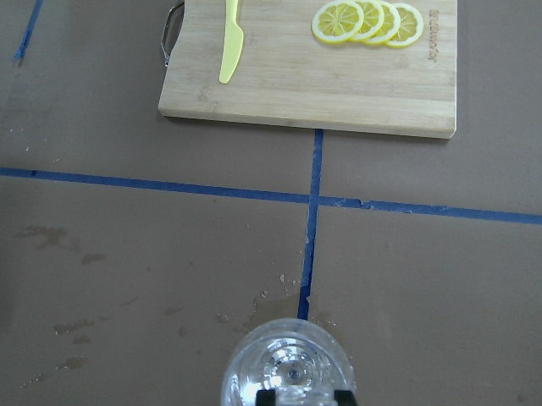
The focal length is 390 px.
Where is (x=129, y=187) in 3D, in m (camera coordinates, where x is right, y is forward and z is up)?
(-0.161, 0.444, 0.016)

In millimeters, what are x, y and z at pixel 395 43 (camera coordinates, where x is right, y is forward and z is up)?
(138, 441, 178)

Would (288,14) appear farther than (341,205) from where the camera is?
Yes

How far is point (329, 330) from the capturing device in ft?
1.250

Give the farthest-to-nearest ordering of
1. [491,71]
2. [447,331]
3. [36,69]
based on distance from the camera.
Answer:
1. [36,69]
2. [491,71]
3. [447,331]

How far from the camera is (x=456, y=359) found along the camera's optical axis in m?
0.363

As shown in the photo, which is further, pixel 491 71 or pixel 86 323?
pixel 491 71

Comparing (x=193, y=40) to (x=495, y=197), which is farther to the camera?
(x=193, y=40)

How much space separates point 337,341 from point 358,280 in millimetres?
62

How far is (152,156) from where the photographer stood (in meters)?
0.453

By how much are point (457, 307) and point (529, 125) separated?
0.702ft

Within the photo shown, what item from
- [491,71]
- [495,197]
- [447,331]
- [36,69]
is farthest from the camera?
[36,69]

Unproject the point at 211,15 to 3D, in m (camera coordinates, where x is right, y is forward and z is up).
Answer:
(-0.074, 0.480, 0.228)

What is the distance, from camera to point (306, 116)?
0.430m

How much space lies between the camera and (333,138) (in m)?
0.438

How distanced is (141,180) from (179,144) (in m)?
0.061

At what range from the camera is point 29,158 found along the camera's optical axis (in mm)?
468

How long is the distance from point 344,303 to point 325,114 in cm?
20.1

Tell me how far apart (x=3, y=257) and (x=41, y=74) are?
0.235 meters

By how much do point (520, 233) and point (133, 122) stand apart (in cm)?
44.0

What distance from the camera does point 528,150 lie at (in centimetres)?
41.3

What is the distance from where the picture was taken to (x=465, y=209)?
1.321ft

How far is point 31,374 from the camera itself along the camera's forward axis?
0.395 metres
